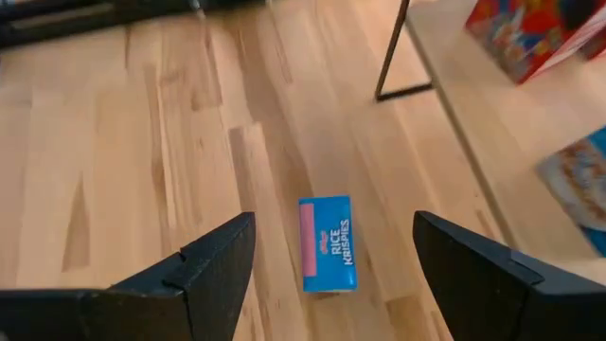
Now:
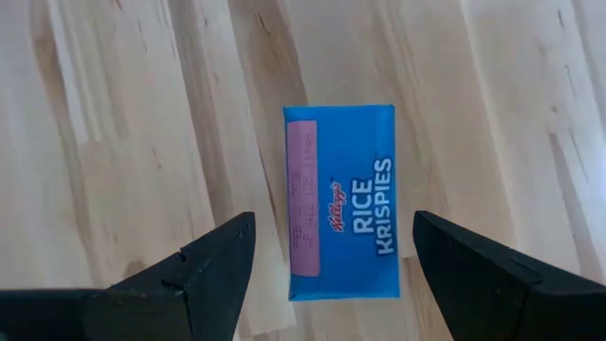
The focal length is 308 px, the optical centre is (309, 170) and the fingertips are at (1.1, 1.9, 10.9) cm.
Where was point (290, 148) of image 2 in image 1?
[301, 217]
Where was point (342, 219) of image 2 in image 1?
[326, 248]
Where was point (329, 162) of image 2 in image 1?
[319, 222]
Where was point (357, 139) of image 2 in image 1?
[332, 211]
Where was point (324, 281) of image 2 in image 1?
[319, 278]
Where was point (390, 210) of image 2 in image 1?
[349, 243]
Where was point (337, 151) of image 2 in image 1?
[323, 216]
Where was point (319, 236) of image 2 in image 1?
[316, 256]
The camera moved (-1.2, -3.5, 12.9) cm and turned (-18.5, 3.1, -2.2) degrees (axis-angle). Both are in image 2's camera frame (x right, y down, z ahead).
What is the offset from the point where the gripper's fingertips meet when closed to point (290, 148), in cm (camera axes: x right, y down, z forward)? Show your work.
Match in image 1: (301, 217)
Lens distortion: small
Corrected for the turn = (301, 217) rotated by (18.5, -3.1, 2.2) degrees = (284, 116)
Parallax in y = 116 - 148 = -32 px
Pixels from centre = 116 - 170 = -54 px
Depth = (focal length * move down - pixels from centre * move ahead) / parallax = (308 * (-3.5) - (-54) * 12.9) / (-32) = (-1078 - (-696.6)) / (-32) = -381.4 / (-32) = 11.9 cm
Right of the camera = (x - centre x) * depth / focal length = (290 - 309) * 11.9 / 308 = -0.7 cm
Down from the camera = (y - centre y) * depth / focal length = (148 - 170) * 11.9 / 308 = -0.9 cm
From the fingertips = (right, down, depth) - fingertips = (-0.7, -0.9, 11.9) - (1.1, 1.9, 10.9) = (-1.8, -2.8, 1.0) cm
Between the fingers? no
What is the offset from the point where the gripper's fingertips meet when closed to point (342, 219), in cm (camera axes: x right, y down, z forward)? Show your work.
Match in image 1: (326, 248)
Lens distortion: small
Corrected for the turn = (326, 248) rotated by (18.5, -3.1, 2.2) degrees = (308, 147)
Parallax in y = 147 - 219 = -72 px
Pixels from centre = 147 - 170 = -23 px
Depth = (focal length * move down - pixels from centre * move ahead) / parallax = (308 * (-3.5) - (-23) * 12.9) / (-72) = (-1078 - (-296.7)) / (-72) = -781.3 / (-72) = 10.9 cm
Right of the camera = (x - centre x) * depth / focal length = (342 - 309) * 10.9 / 308 = 1.2 cm
Down from the camera = (y - centre y) * depth / focal length = (219 - 170) * 10.9 / 308 = 1.7 cm
From the fingertips = (right, down, depth) - fingertips = (1.2, 1.7, 10.9) - (1.1, 1.9, 10.9) = (0.1, -0.2, 0.0) cm
Between the fingers? yes
